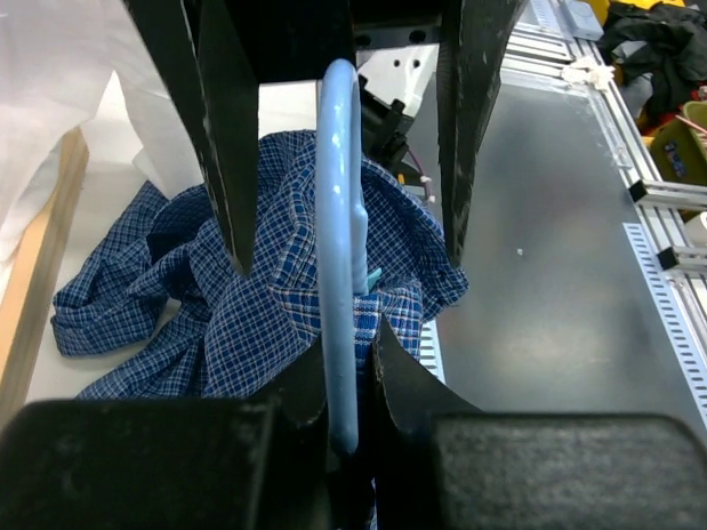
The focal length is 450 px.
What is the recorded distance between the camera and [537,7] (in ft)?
3.097

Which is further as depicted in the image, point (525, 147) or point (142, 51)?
point (525, 147)

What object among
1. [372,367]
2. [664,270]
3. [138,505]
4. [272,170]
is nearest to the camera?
[138,505]

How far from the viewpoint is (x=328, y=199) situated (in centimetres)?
6.9

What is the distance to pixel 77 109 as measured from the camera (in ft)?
1.401

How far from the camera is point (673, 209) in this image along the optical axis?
2.391ft

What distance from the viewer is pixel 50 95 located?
0.418 meters

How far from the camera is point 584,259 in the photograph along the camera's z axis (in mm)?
624

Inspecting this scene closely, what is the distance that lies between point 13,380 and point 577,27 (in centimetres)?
109.0

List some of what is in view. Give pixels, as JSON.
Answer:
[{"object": "light-blue wire hanger", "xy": [338, 219]}]

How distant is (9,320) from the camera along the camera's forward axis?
1.212 feet

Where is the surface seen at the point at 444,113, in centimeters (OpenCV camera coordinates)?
(2.6, -4.3, 12.8)

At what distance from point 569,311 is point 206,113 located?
564 mm

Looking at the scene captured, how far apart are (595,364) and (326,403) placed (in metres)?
0.569

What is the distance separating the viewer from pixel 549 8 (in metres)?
0.957

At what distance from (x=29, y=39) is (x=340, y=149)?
422mm

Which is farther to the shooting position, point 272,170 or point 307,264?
point 272,170

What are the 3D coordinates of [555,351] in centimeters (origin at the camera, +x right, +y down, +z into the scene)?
(24.7, 10.5, 54.1)
